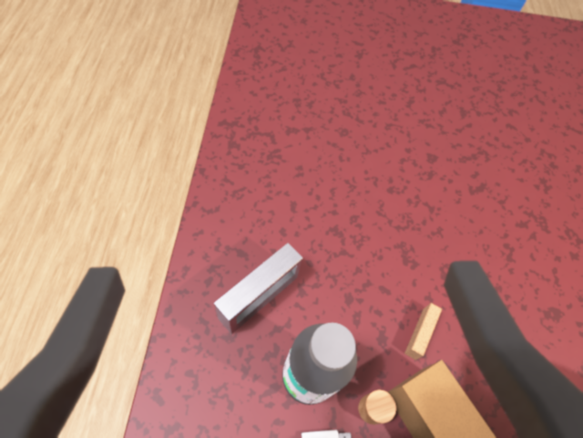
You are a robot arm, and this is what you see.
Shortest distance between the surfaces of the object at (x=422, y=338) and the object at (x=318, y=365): 2.9 in
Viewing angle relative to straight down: 29 deg
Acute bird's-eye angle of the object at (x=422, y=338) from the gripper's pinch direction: 59 deg
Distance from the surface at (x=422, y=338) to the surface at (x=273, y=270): 6.3 in
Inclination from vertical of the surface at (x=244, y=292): 90 deg
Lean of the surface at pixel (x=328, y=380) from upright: 24 deg
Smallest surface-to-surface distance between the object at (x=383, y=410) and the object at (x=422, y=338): 2.0 in
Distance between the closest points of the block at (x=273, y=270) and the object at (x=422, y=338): 5.2 in
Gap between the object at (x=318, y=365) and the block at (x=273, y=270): 2.1 in
